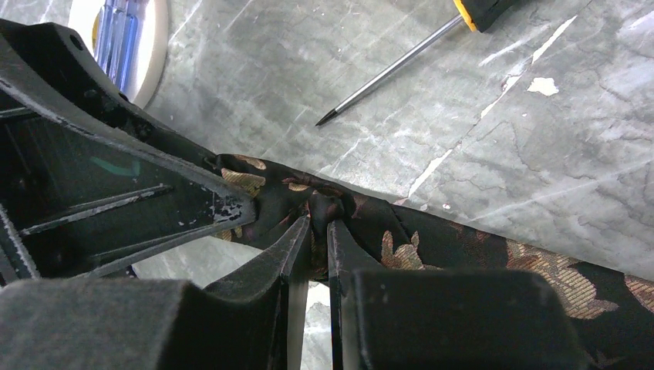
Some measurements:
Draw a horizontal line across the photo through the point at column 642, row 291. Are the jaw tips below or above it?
above
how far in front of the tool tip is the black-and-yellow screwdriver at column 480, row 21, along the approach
roughly 3.4 cm
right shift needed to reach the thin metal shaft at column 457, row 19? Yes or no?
yes
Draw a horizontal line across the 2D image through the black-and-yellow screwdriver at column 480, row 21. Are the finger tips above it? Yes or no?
no
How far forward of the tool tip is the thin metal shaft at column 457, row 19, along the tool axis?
roughly 4.6 cm
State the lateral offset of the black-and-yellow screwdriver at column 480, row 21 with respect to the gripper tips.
right: 5.6 cm
